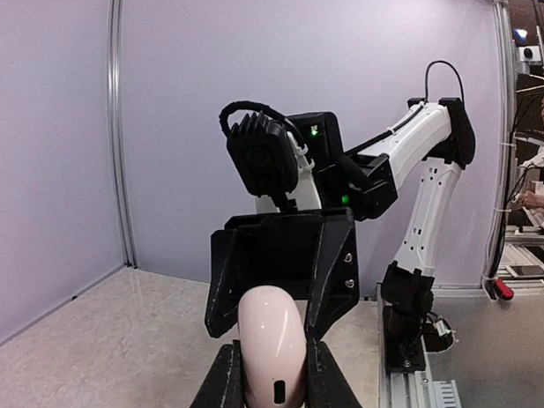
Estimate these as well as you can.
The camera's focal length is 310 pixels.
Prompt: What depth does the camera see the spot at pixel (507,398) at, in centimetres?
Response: Its depth is about 31.6 cm.

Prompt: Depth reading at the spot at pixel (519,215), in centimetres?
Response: The spot at pixel (519,215) sits about 108.5 cm away.

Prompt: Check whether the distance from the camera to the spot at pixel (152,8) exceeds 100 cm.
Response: no

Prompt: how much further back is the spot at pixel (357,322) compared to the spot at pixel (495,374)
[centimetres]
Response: Around 21.5 cm, I think.

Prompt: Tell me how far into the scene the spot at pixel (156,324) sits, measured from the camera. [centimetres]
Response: Estimated at 58.4 cm.

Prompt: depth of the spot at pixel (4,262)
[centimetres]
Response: Depth: 49.3 cm.

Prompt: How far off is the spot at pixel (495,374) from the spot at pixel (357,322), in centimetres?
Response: 29.7 cm

